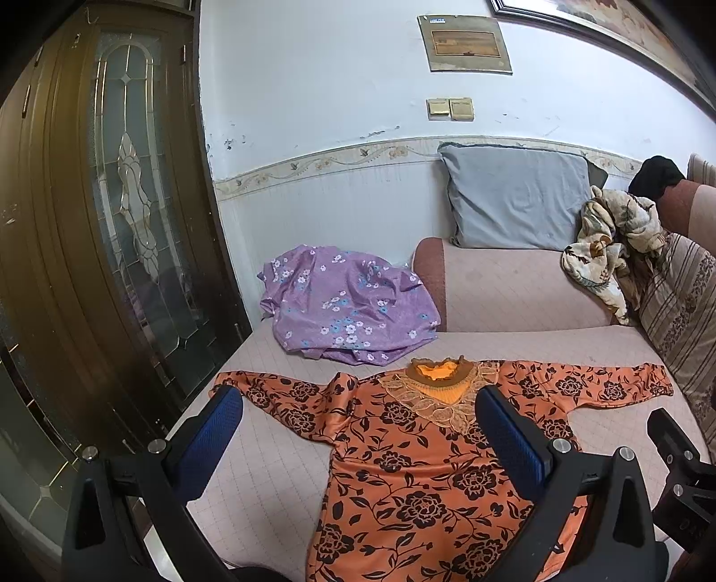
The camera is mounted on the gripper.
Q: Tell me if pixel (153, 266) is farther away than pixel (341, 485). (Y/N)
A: Y
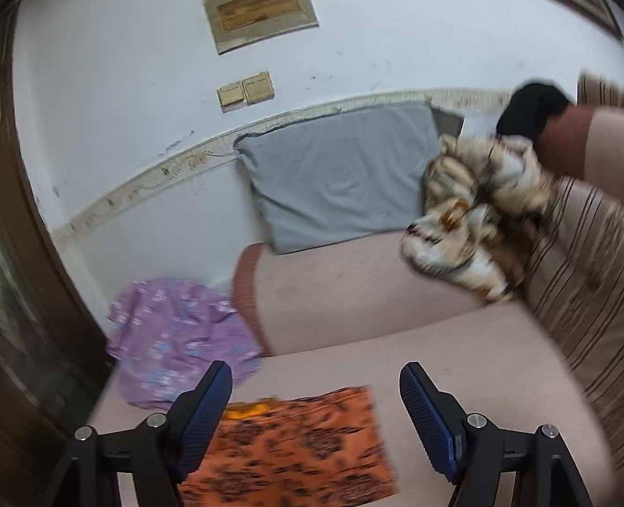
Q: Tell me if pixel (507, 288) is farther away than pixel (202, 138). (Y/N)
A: N
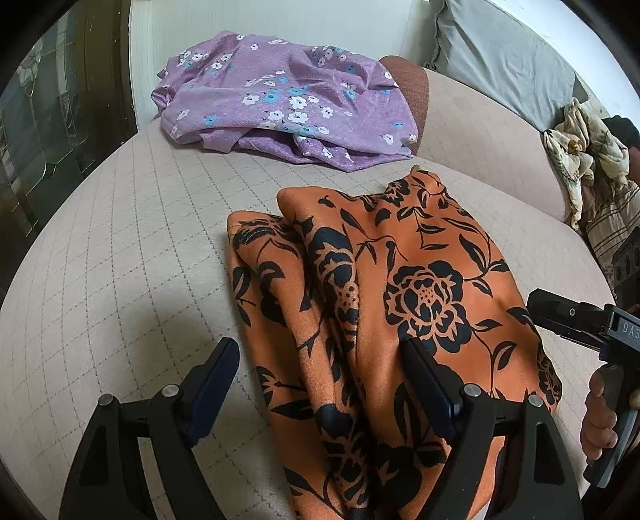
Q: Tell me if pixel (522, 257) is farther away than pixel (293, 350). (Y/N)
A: Y
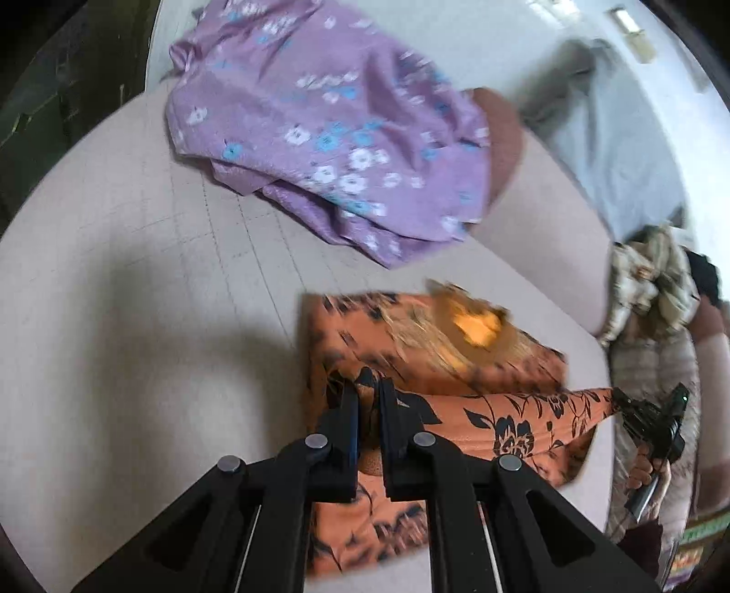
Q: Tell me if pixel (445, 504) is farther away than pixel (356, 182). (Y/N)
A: N
